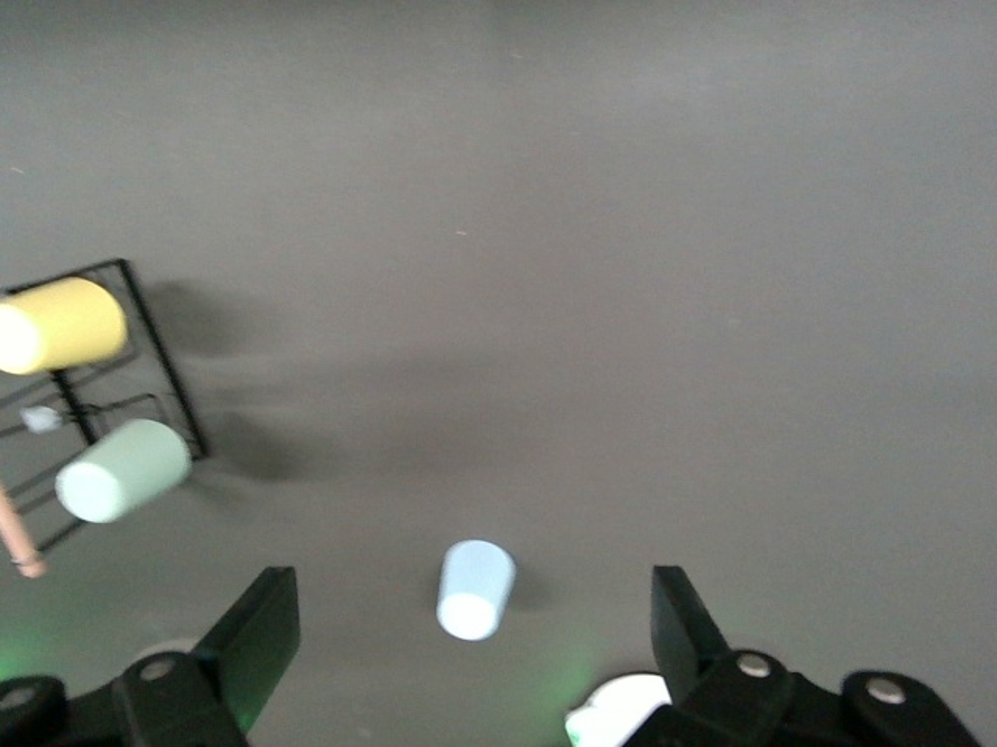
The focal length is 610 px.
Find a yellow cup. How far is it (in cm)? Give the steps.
Pixel: (67, 322)
Edge pixels: (51, 283), (67, 366)
Span in pixels = √((67 - 51)² + (366 - 283)²) = 85 px
True span ≈ 7.4 cm
Distance = focal length × true span / span in pixels = 610 × 7.4 / 85 = 53.1 cm
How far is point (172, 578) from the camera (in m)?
0.741
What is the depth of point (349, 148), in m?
0.551
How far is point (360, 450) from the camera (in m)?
0.656
